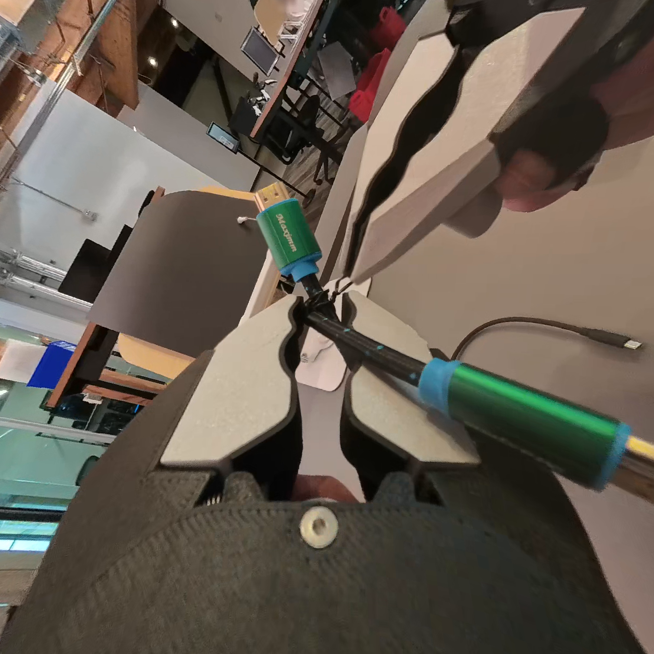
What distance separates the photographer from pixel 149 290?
512 millimetres

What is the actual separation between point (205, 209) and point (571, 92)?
55.3 centimetres

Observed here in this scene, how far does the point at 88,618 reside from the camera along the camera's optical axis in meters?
0.040

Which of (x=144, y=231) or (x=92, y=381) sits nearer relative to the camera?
(x=144, y=231)

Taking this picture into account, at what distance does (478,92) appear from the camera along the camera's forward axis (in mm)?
98

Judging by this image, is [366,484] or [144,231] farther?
[144,231]

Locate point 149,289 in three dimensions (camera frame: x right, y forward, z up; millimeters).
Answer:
(-310, 513, 66)

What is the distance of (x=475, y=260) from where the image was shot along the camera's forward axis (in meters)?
0.366

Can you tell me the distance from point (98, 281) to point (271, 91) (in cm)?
187.9

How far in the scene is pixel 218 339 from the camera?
449 mm

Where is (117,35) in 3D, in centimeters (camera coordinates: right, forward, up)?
(-339.5, 464.4, 471.1)

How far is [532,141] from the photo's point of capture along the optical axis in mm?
102

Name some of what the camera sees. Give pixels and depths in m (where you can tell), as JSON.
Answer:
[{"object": "tie", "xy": [337, 286]}, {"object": "tabletop", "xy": [544, 272], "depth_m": 0.295}, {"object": "braided HDMI cable", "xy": [366, 349]}]

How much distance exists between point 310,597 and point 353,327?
2.84 inches

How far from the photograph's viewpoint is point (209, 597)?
0.139ft

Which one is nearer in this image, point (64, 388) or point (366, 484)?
point (366, 484)

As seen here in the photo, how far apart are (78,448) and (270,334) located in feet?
19.244

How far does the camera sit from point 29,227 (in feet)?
11.407
